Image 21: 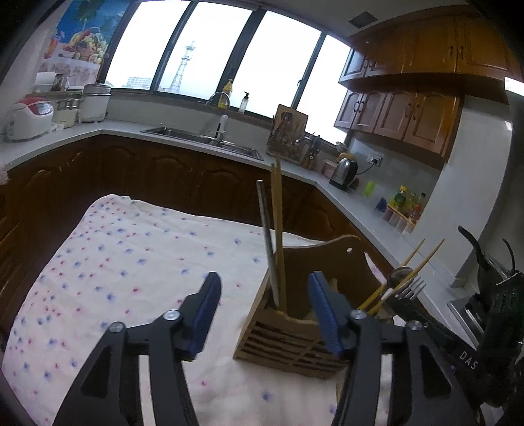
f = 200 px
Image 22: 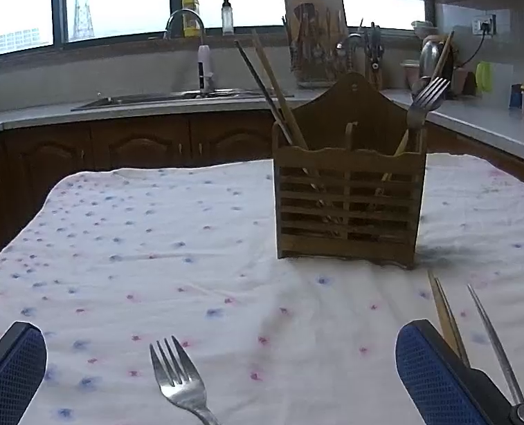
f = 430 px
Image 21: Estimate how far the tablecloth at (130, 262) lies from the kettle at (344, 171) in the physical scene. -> around 55.2in
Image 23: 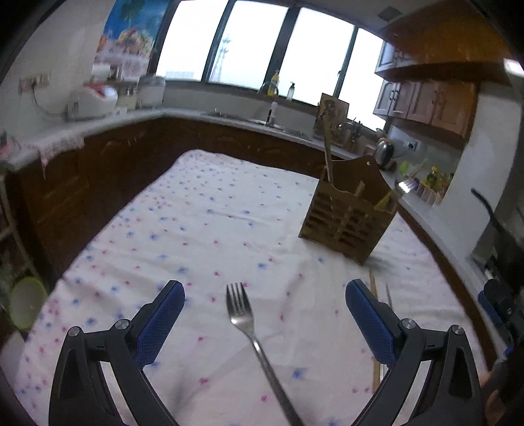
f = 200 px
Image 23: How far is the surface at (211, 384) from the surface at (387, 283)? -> around 14.2in
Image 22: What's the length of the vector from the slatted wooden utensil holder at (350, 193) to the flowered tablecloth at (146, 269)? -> around 9.1in
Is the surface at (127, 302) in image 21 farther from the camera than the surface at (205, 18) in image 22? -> no
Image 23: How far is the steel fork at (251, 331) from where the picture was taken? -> around 8.7in
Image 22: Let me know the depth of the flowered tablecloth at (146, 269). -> around 17.6in
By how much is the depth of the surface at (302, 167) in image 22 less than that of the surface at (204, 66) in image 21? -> 32.5in
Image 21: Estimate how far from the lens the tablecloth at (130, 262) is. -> around 10.8in
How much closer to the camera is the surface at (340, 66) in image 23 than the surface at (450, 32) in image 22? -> 21.2in
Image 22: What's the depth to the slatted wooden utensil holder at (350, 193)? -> around 17.3in
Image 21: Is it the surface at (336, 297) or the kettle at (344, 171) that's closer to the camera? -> the surface at (336, 297)
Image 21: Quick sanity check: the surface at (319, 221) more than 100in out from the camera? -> no
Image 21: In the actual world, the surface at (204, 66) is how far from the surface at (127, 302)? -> around 71.4in
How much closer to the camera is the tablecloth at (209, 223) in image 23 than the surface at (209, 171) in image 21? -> 25.0in
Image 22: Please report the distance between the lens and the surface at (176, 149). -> around 55.9in
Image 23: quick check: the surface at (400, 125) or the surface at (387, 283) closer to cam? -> the surface at (387, 283)
